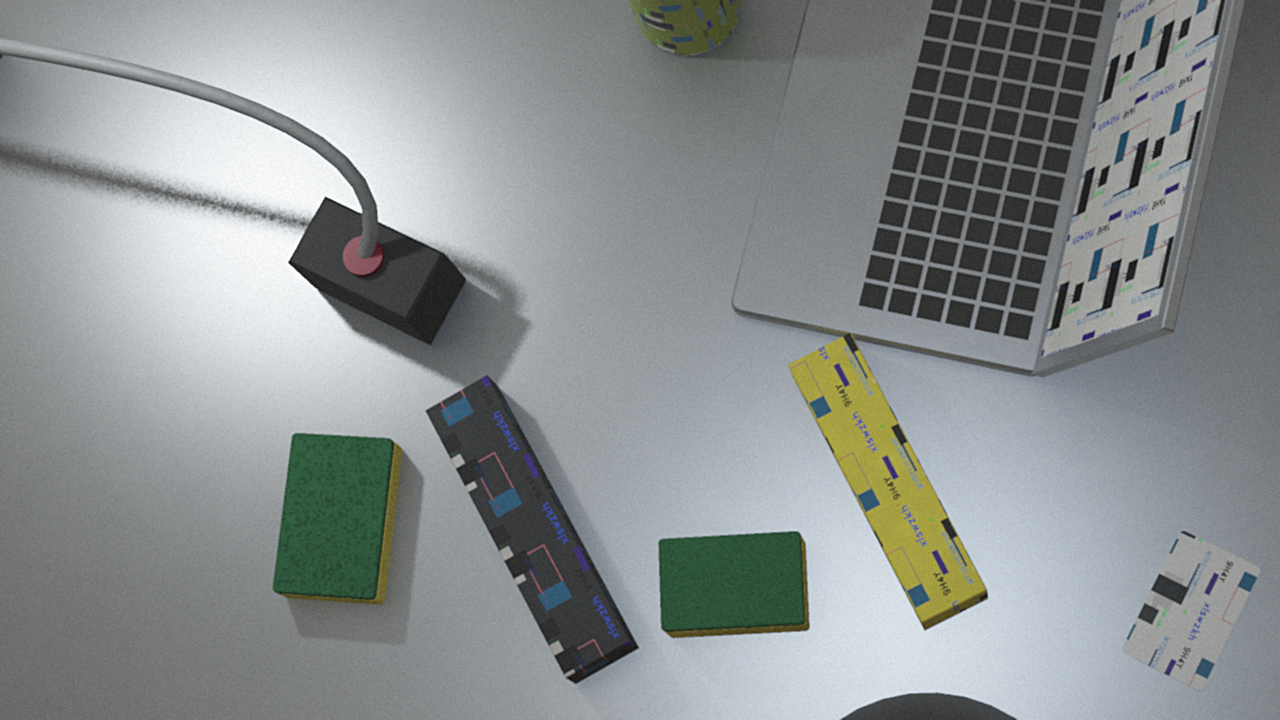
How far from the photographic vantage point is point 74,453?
1603 millimetres

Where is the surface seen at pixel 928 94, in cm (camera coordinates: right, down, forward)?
(19.0, -17.5, 155.4)

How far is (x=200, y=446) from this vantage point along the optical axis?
1.589 meters

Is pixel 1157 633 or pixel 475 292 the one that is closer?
pixel 1157 633

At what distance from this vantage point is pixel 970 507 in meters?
1.495

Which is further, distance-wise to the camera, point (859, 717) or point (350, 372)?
point (350, 372)

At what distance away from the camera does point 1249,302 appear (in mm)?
1498

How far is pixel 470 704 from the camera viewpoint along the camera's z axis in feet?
4.974

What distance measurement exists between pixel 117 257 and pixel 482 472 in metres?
0.320

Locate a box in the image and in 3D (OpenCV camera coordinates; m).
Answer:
(888, 482), at (0.155, 0.076, 1.468)

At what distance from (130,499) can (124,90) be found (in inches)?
11.62

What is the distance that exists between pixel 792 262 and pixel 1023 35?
0.215m

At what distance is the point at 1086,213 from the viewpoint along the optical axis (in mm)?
1486

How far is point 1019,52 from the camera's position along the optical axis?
1.550 metres

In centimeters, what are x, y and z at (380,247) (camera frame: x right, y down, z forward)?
(-16.8, -7.3, 152.7)

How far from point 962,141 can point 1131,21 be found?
13.2cm

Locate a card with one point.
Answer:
(1191, 610)

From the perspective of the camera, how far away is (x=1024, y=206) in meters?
1.524

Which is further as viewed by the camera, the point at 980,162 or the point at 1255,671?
the point at 980,162
